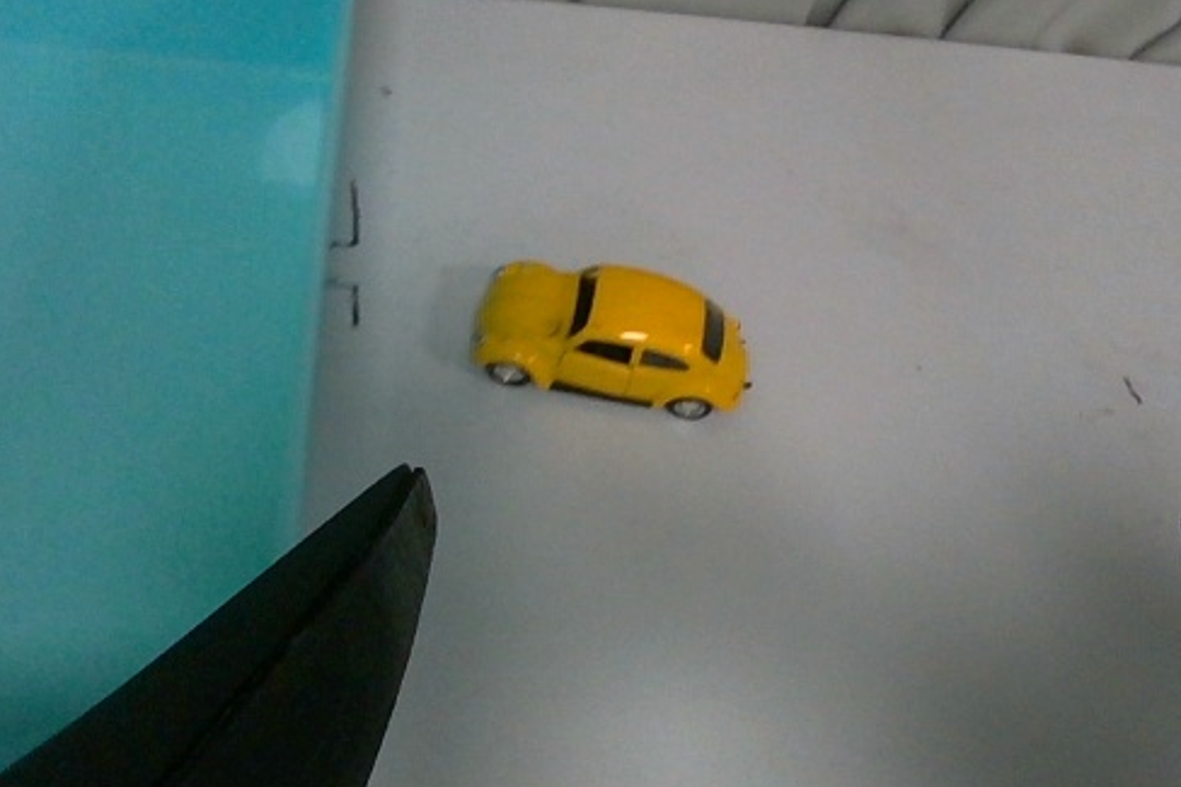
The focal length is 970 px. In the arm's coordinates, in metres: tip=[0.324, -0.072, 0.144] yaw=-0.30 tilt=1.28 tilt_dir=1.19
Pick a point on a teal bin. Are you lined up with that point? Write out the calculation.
Teal bin: pixel (117, 284)
Spot straight below the gripper: below the picture
Gap right in the picture ≈ -0.168 m
Gap up in the picture ≈ 0.171 m
Picture right, in the arm's axes = (cos(yaw), sin(yaw)) = (cos(-0.30), sin(-0.30)) = (0.955, -0.296)
Picture up, in the arm's axes = (-sin(yaw), cos(yaw)) = (0.296, 0.955)
Move = gap right * picture right + gap up * picture up = -0.168 * (0.955, -0.296) + 0.171 * (0.296, 0.955) = (-0.110, 0.213) m
New position = tip + move = (0.324, -0.072) + (-0.110, 0.213) = (0.214, 0.141) m
Distance to move = sqrt((-0.110)^2 + 0.213^2) = 0.240 m
Lined up (within 0.02 m)? 0.240 >= 0.02, so no
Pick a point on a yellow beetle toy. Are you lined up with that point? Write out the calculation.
Yellow beetle toy: pixel (618, 342)
Spot straight below the gripper: below the picture
Gap right in the picture ≈ 0.007 m
Gap up in the picture ≈ 0.160 m
Picture right, in the arm's axes = (cos(yaw), sin(yaw)) = (cos(-0.30), sin(-0.30)) = (0.955, -0.296)
Picture up, in the arm's axes = (-sin(yaw), cos(yaw)) = (0.296, 0.955)
Move = gap right * picture right + gap up * picture up = 0.007 * (0.955, -0.296) + 0.160 * (0.296, 0.955) = (0.054, 0.151) m
New position = tip + move = (0.324, -0.072) + (0.054, 0.151) = (0.378, 0.079) m
Distance to move = sqrt(0.054^2 + 0.151^2) = 0.160 m
Lined up (within 0.02 m)? 0.160 >= 0.02, so no
